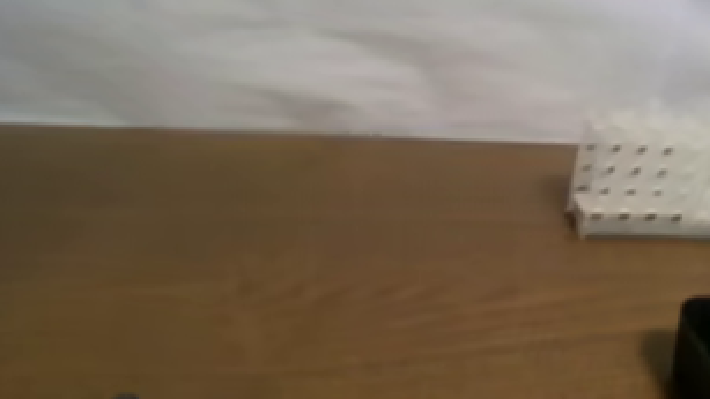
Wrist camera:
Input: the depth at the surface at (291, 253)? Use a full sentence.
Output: Looking through the camera, the surface at (291, 253) is about 452 millimetres away.
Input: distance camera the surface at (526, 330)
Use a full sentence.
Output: The estimated depth of the surface at (526, 330) from the camera is 371 millimetres.
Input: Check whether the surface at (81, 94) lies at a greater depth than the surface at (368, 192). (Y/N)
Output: Y.
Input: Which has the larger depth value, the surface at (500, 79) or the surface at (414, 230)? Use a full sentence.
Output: Between the surface at (500, 79) and the surface at (414, 230), the one lying at greater depth is the surface at (500, 79).
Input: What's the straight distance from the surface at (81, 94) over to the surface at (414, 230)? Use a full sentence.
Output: Measured in 3D, the distance from the surface at (81, 94) to the surface at (414, 230) is 382 millimetres.
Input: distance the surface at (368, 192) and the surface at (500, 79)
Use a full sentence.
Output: The straight-line distance between the surface at (368, 192) and the surface at (500, 79) is 191 millimetres.
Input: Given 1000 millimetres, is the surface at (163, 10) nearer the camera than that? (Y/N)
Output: Y.
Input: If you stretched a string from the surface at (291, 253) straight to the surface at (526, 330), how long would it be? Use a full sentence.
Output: Measured point to point, the surface at (291, 253) and the surface at (526, 330) are 181 millimetres apart.
